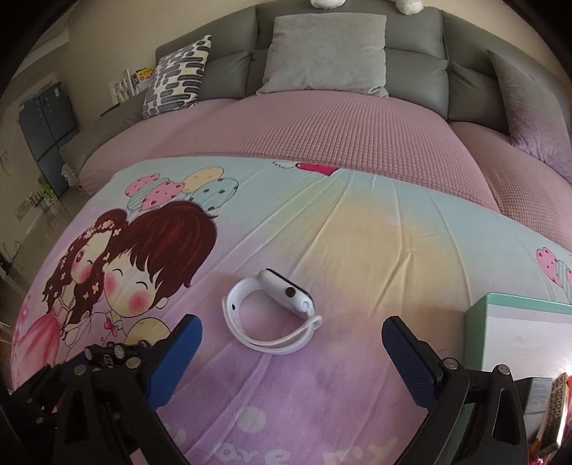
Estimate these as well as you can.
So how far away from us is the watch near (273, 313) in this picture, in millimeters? I'd estimate 143 mm.
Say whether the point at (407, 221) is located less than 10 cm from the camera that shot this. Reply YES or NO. NO.
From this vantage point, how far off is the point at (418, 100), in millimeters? Looks like 494 mm.
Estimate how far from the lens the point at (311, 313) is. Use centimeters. I'd say 12.0 cm.
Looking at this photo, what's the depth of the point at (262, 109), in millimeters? Depth: 431 mm.
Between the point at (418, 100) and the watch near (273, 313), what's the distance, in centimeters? It's about 77.0 cm.
